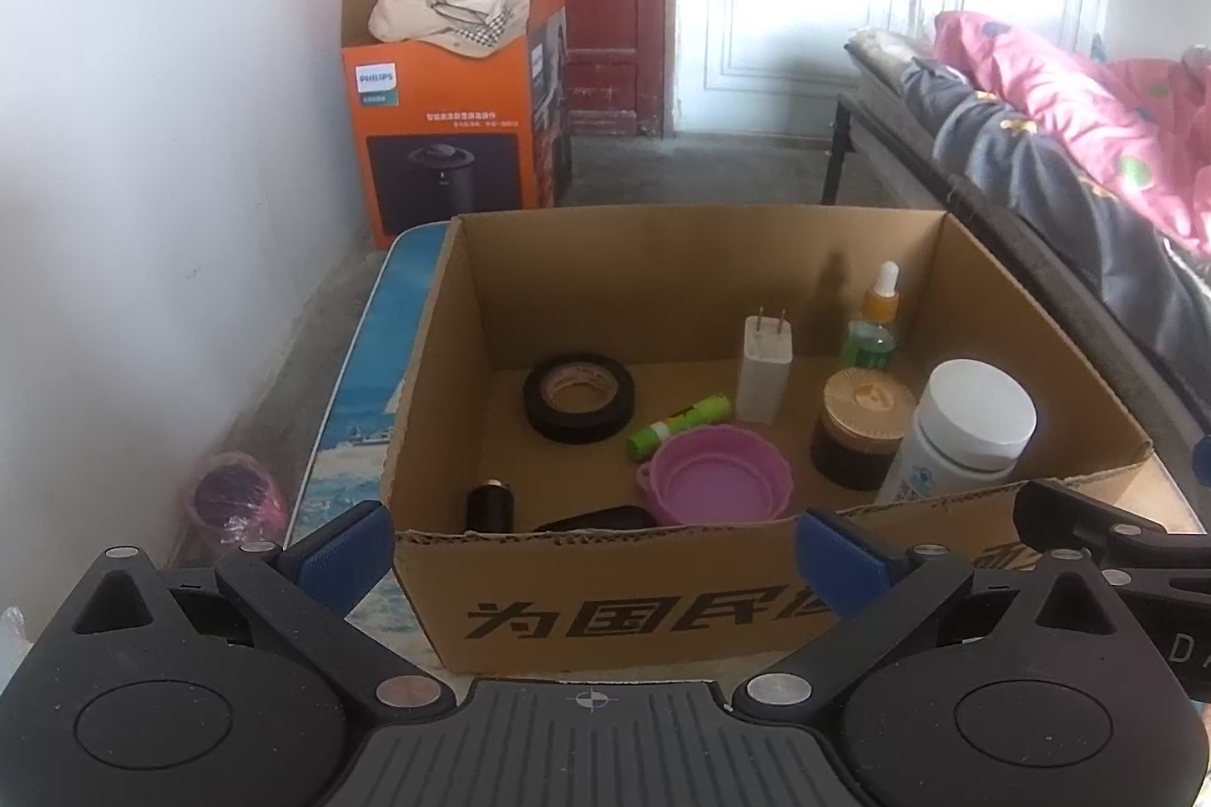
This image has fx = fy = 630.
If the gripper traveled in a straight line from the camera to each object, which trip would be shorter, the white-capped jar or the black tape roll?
the white-capped jar

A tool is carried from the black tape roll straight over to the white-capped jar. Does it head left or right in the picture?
right

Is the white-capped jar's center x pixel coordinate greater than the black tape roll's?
yes

